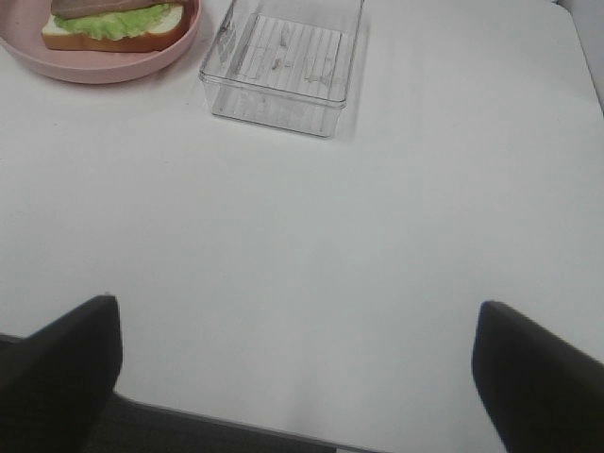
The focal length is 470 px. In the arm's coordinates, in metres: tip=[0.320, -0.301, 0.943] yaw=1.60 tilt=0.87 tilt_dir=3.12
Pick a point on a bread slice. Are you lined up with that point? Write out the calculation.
Bread slice: at (173, 25)
Going straight down, the gripper lands at: (274, 416)
Offset right in the image ≈ -0.108 m
Offset up in the image ≈ 0.364 m
Image right, in the arm's axes = (cos(yaw), sin(yaw)) = (cos(1.60), sin(1.60)) = (-0.029, 1.000)
Image up, in the arm's axes = (-sin(yaw), cos(yaw)) = (-1.000, -0.029)
Move = offset right × image right + offset up × image up = -0.108 × (-0.029, 1.000) + 0.364 × (-1.000, -0.029) = (-0.361, -0.119) m
Goal = tip + move = (0.320, -0.301) + (-0.361, -0.119) = (-0.041, -0.420) m
Distance to move = √((-0.361)² + (-0.119)²) = 0.380 m
Lined up (within 0.02 m)? 0.380 ≥ 0.02, so no
